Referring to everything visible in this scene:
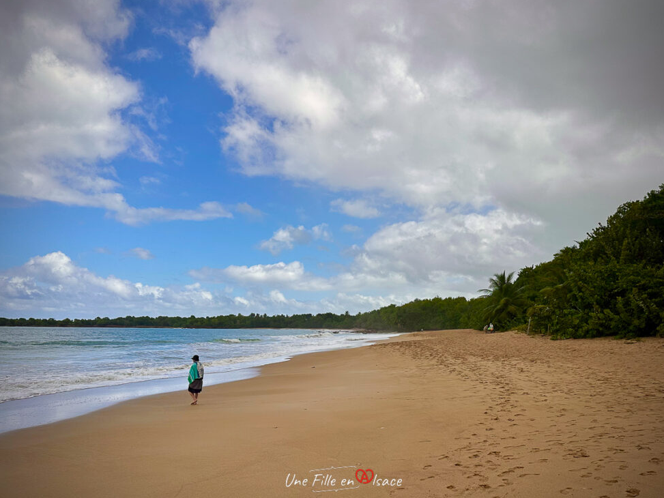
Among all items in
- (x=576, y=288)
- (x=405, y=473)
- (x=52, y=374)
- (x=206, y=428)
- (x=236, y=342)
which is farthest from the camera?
(x=236, y=342)

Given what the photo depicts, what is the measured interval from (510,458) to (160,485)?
4.28 m

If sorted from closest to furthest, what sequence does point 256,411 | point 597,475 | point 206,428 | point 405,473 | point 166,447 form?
point 597,475 < point 405,473 < point 166,447 < point 206,428 < point 256,411

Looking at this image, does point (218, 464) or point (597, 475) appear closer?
point (597, 475)

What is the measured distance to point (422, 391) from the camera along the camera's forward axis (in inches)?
399

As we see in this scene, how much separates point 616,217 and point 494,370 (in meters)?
19.0

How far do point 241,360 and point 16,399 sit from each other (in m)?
14.0

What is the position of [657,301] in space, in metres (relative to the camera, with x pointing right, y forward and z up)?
(14.76, 17.53, -2.38)

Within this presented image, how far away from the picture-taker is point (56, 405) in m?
10.7

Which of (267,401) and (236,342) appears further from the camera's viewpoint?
(236,342)

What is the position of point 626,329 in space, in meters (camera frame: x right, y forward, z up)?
(14.39, 18.88, -3.93)

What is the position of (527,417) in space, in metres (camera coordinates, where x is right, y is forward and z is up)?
(3.28, 6.51, -2.83)

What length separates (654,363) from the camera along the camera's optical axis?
1137 centimetres

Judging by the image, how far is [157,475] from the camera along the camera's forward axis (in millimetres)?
5150

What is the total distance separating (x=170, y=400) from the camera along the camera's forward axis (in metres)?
11.3

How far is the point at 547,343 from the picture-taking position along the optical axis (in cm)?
2173

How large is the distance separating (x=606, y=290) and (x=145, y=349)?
34.9 metres

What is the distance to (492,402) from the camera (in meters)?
7.94

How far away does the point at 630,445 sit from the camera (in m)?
4.51

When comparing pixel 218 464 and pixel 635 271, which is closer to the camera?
pixel 218 464

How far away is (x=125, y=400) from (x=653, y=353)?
684 inches

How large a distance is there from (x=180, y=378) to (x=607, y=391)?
50.1 feet

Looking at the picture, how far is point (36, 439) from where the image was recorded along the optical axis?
7.19 metres
